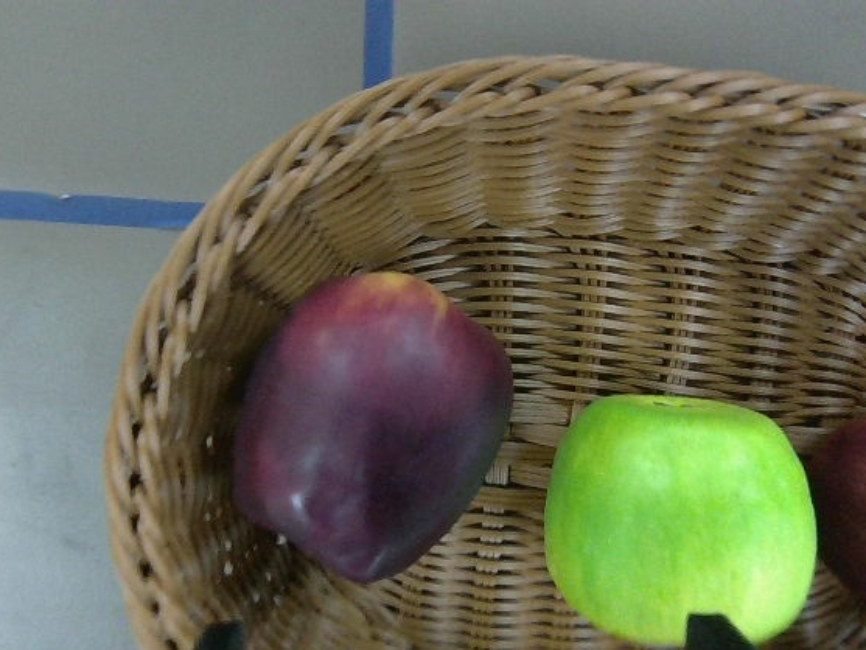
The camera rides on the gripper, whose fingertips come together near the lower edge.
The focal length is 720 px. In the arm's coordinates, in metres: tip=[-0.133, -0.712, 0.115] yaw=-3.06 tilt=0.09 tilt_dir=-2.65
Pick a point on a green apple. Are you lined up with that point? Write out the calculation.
Green apple: at (678, 504)
Spot straight below the gripper: (431, 550)
Gap right in the picture ≈ 0.068 m
Gap up in the picture ≈ 0.015 m
Picture right, in the arm's axes = (cos(yaw), sin(yaw)) = (cos(-3.06), sin(-3.06)) = (-0.997, -0.082)
Picture up, in the arm's axes = (-sin(yaw), cos(yaw)) = (0.082, -0.997)
Move = gap right × picture right + gap up × picture up = 0.068 × (-0.997, -0.082) + 0.015 × (0.082, -0.997) = (-0.067, -0.021) m
Target = tip + move = (-0.133, -0.712) + (-0.067, -0.021) = (-0.200, -0.733) m
Distance to move = √((-0.067)² + (-0.021)²) = 0.070 m
Lined up (within 0.02 m)? 0.070 ≥ 0.02, so no
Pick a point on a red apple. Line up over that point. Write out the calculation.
Red apple: at (855, 467)
Spot straight below the gripper: (431, 550)
Gap right in the picture ≈ 0.145 m
Gap up in the picture ≈ 0.017 m
Picture right, in the arm's axes = (cos(yaw), sin(yaw)) = (cos(-3.06), sin(-3.06)) = (-0.997, -0.082)
Picture up, in the arm's axes = (-sin(yaw), cos(yaw)) = (0.082, -0.997)
Move = gap right × picture right + gap up × picture up = 0.145 × (-0.997, -0.082) + 0.017 × (0.082, -0.997) = (-0.143, -0.029) m
Target = tip + move = (-0.133, -0.712) + (-0.143, -0.029) = (-0.276, -0.741) m
Distance to move = √((-0.143)² + (-0.029)²) = 0.146 m
Lined up already (within 0.02 m)? 0.146 ≥ 0.02, so no
